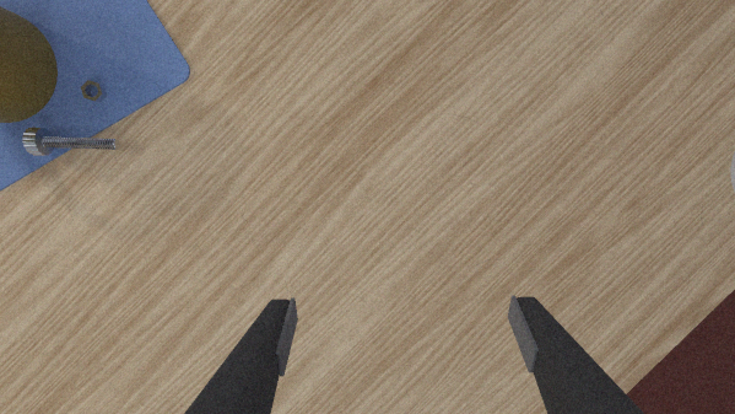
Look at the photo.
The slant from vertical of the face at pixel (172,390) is 90°.
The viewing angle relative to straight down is 5°.
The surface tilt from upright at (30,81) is 0°.
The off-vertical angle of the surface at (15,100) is 0°.
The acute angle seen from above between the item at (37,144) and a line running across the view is 1°.
